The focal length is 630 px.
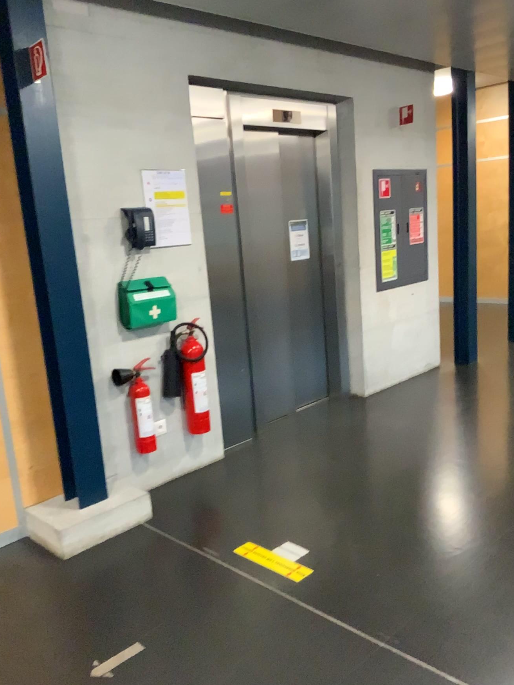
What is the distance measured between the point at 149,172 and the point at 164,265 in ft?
1.71

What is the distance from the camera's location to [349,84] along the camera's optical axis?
4604 mm

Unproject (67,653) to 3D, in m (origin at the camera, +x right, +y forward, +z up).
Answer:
(-0.68, 2.24, -1.11)

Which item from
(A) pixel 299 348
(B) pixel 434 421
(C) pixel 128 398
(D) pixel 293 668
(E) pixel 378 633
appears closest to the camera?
(D) pixel 293 668

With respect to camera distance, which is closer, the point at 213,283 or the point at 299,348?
the point at 213,283

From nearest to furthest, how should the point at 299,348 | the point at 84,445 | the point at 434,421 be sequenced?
the point at 84,445
the point at 434,421
the point at 299,348

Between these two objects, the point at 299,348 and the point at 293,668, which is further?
the point at 299,348

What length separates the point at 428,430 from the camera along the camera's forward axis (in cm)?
415

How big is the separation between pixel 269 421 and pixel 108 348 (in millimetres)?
1647

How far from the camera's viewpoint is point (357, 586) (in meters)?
2.52

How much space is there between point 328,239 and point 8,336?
2730mm

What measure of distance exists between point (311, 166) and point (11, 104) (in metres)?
2.56

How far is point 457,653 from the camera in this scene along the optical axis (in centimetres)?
209

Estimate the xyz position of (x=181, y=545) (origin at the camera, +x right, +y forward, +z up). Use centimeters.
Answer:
(-35, 293, -95)

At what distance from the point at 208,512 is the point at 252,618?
93cm

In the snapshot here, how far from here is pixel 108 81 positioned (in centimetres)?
323

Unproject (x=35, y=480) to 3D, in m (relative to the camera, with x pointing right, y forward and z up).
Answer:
(-1.13, 3.19, -0.70)

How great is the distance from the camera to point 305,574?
103 inches

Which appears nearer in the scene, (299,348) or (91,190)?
(91,190)

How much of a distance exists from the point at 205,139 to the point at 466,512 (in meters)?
2.57

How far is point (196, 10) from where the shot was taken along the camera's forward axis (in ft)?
11.5

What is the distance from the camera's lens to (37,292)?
3.00 m

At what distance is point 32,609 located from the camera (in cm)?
253
